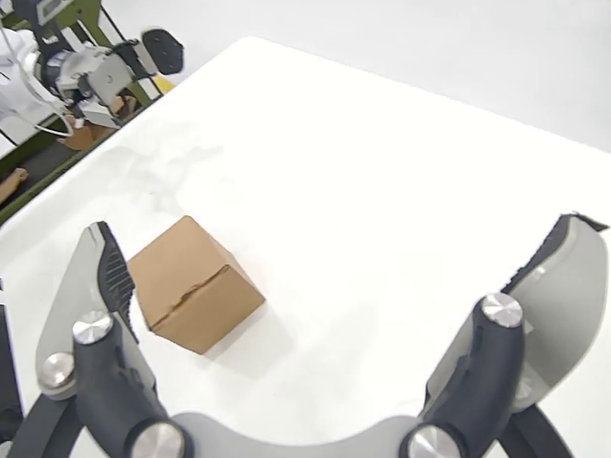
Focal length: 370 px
Q: Estimate the brown carton located at (195, 292)'s real width, not how big it looks in the image.
A) 8.6 centimetres B) 4.4 centimetres
A: A)
